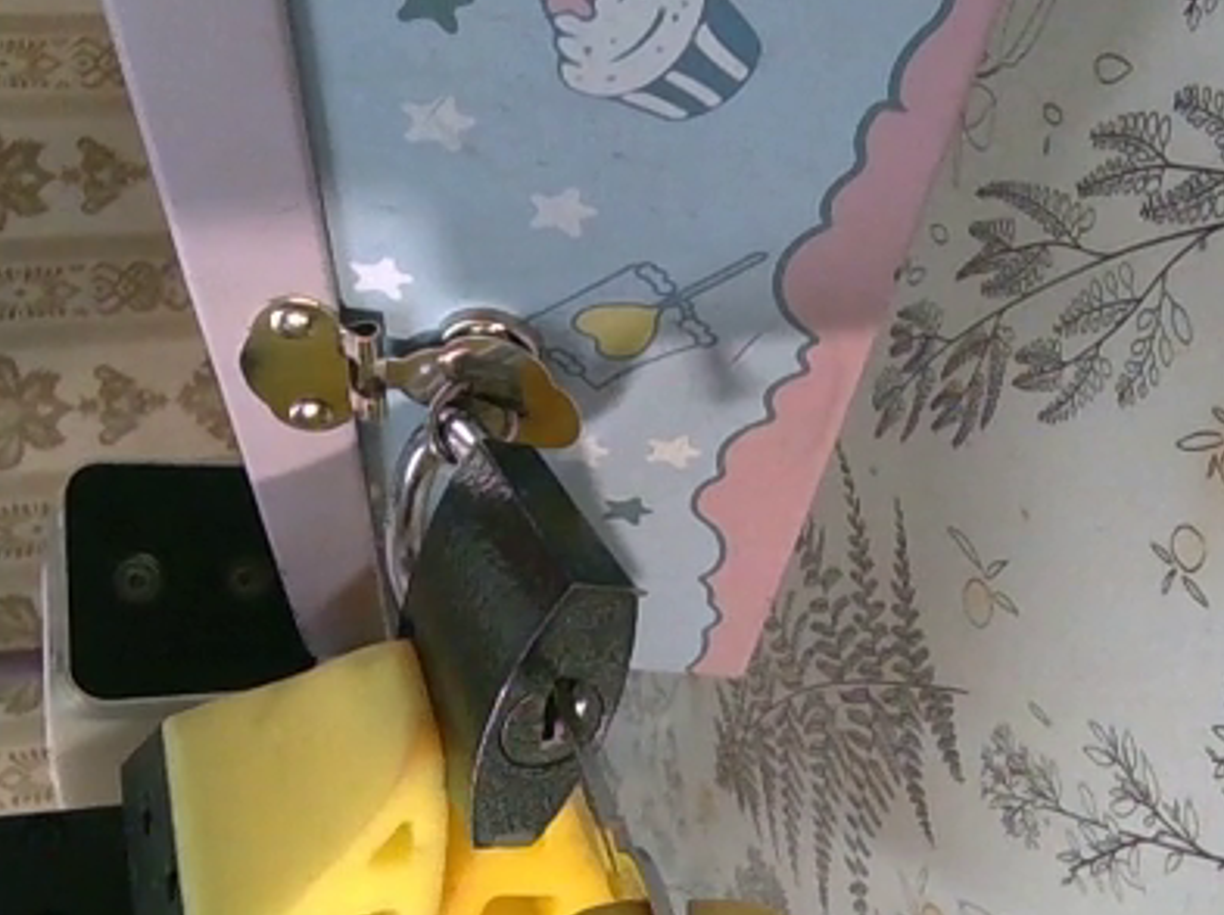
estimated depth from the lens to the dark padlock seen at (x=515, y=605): 0.113 meters.
